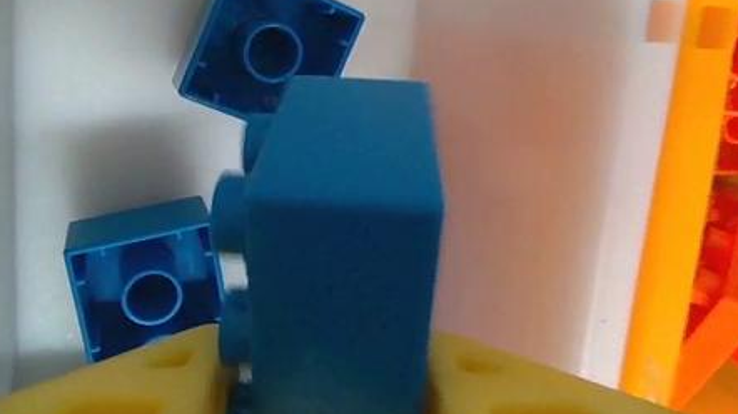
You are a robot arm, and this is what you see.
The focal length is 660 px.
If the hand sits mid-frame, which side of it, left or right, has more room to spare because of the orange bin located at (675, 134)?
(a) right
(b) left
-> (b)
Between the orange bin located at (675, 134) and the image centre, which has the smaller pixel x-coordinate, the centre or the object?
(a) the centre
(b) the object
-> (a)
